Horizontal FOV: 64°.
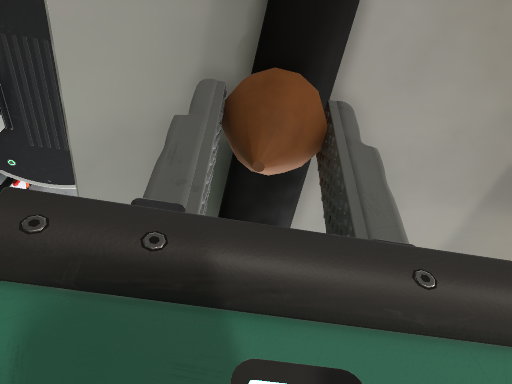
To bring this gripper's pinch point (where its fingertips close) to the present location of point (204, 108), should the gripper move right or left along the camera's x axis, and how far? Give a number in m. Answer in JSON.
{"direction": "left", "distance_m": 0.024}

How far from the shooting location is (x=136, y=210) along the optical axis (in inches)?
3.06

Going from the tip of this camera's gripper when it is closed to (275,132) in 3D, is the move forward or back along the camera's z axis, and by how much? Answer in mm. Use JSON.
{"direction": "back", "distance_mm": 31}

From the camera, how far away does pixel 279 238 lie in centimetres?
7.8

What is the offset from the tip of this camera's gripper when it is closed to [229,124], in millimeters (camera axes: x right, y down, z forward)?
(-16, 8, -18)

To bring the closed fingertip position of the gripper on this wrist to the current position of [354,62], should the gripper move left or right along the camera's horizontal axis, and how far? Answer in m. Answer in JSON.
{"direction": "right", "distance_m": 0.035}

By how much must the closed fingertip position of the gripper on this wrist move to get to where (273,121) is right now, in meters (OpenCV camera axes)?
(-0.001, 0.009, -0.030)

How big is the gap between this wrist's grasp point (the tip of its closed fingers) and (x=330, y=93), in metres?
0.026

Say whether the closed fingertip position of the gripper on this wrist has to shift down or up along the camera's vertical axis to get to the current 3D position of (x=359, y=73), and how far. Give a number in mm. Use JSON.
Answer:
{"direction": "up", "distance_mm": 20}

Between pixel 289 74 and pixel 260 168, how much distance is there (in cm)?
3.8

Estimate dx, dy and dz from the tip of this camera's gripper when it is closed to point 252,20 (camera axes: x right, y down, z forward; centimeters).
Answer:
(-0.8, -3.7, 0.2)

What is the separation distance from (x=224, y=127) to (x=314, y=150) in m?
0.034

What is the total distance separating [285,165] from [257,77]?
0.032 m

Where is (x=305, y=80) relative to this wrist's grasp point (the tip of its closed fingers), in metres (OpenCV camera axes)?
(0.011, -0.009, -0.014)

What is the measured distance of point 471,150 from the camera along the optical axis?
0.199 metres

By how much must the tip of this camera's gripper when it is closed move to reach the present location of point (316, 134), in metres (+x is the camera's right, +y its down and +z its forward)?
(0.015, 0.011, -0.019)

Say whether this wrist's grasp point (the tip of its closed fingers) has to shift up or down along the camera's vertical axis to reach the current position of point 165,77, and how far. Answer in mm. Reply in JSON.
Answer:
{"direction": "up", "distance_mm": 19}

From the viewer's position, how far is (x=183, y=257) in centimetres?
7.1

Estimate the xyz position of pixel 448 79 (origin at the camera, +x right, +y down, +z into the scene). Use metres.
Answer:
(0.083, -0.048, 0.176)

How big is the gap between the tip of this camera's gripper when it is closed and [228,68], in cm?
3.3
